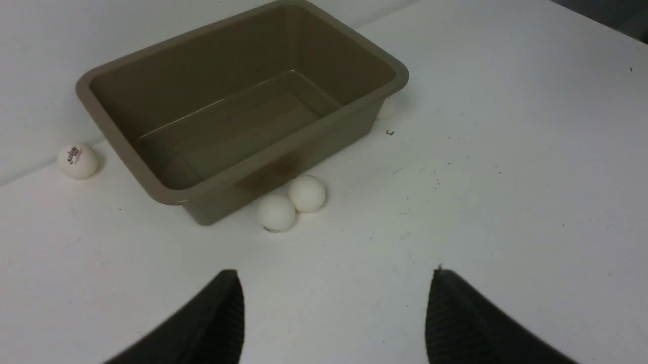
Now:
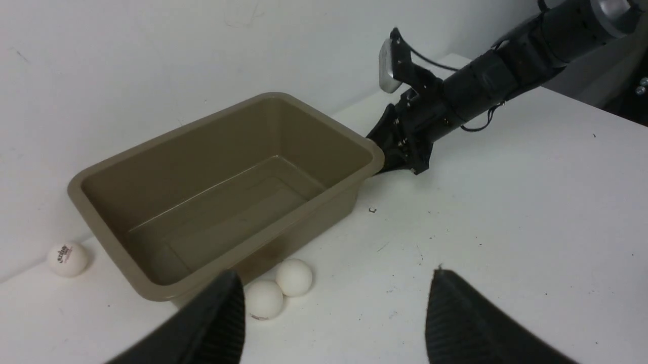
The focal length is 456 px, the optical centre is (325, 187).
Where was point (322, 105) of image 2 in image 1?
[343, 19]
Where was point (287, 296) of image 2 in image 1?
[300, 211]
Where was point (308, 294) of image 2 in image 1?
[320, 211]
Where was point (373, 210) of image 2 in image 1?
[391, 132]
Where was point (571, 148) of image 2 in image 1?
[603, 80]
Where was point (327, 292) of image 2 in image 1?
[339, 211]
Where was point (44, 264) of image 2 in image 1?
[54, 165]
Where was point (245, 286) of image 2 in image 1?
[257, 200]
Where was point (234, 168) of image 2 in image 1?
[248, 80]
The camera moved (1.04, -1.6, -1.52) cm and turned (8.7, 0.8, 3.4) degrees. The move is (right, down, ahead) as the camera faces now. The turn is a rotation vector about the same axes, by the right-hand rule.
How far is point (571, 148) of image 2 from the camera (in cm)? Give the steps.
Match in image 1: (603, 80)
Lens distortion: small
Without the rotation = (603, 80) rotated by (-8.7, -0.8, -3.4) degrees = (583, 136)
Disparity in x = 583 - 571 = 12 px
Pixels from centre = 583 - 325 = 258 px
Depth = (focal length × move right - pixels from centre × move ahead) / disparity = (456 × 1.04 - 258 × (-1.52)) / 12 = (474.24 - (-392.16)) / 12 = 866.4 / 12 = 72.2 cm
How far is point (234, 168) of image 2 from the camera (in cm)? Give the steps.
Match in image 1: (248, 80)
Lens distortion: small
Without the rotation = (248, 80) rotated by (-8.7, -0.8, -3.4) degrees = (239, 156)
Disparity in y = 156 - 168 = -12 px
Pixels from centre = 156 - 187 = -31 px
Depth = (focal length × move down - pixels from centre × move ahead) / disparity = (456 × (-1.6) - (-31) × (-1.52)) / (-12) = (-729.6 - 47.12) / (-12) = -776.72 / (-12) = 64.7 cm
